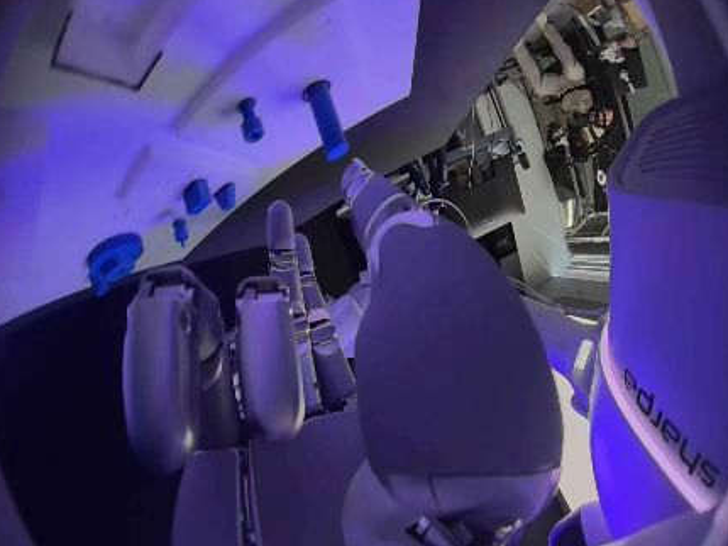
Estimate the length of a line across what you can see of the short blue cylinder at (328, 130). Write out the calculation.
Actual size ≈ 4.7 cm
Edge pixels: (314, 84), (337, 158)
Size in pixels = √((337 - 314)² + (158 - 84)²) = 77 px
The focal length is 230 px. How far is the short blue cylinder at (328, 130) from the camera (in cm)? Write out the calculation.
Depth = focal length · actual size / size in pixels = 230 · 4.7 / 77 = 14.0 cm
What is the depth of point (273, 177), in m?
0.25
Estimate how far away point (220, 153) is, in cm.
14.2
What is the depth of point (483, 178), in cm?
127.7
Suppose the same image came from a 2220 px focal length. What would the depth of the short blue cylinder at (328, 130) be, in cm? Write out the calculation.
Depth = focal length · actual size / size in pixels = 2220 · 4.7 / 77 = 135.5 cm
